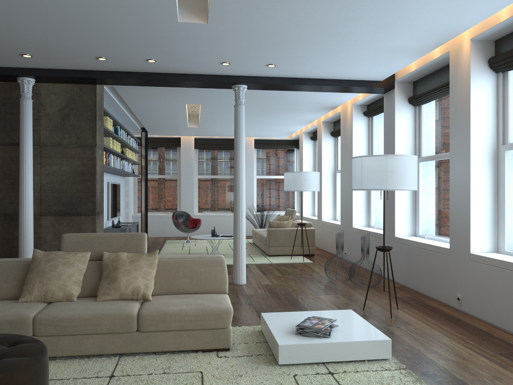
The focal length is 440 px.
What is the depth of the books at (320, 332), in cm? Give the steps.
Edges: (295, 330), (338, 326)
True span ≈ 35.1 cm
Span in the image = √((338 - 295)² + (330 - 326)²) = 43 px
Distance from the camera = focal length × true span / span in the image = 440 × 35.1 / 43 = 359.2 cm
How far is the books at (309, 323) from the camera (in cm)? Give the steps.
Edges: (296, 327), (320, 319)
True span ≈ 21.3 cm
Span in the image = √((320 - 296)² + (327 - 319)²) = 25 px
Distance from the camera = focal length × true span / span in the image = 440 × 21.3 / 25 = 374.9 cm
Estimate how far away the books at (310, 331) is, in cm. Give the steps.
Edges: (295, 329), (324, 332)
True span ≈ 23.6 cm
Span in the image = √((324 - 295)² + (332 - 329)²) = 29 px
Distance from the camera = focal length × true span / span in the image = 440 × 23.6 / 29 = 358.1 cm
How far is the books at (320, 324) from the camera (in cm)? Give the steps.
Edges: (303, 321), (330, 325)
True span ≈ 22.2 cm
Span in the image = √((330 - 303)² + (325 - 321)²) = 27 px
Distance from the camera = focal length × true span / span in the image = 440 × 22.2 / 27 = 361.8 cm
